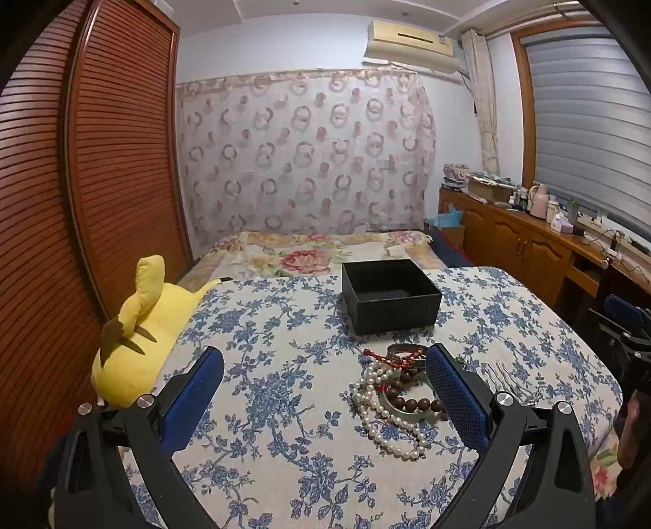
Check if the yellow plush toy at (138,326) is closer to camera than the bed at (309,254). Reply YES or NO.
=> YES.
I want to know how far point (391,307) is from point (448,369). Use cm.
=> 24.7 cm.
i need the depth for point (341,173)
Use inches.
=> 81.2 in.
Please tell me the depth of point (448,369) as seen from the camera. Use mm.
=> 85 mm.
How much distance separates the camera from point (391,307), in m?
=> 0.328 m.
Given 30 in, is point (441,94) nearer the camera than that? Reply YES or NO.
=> NO.
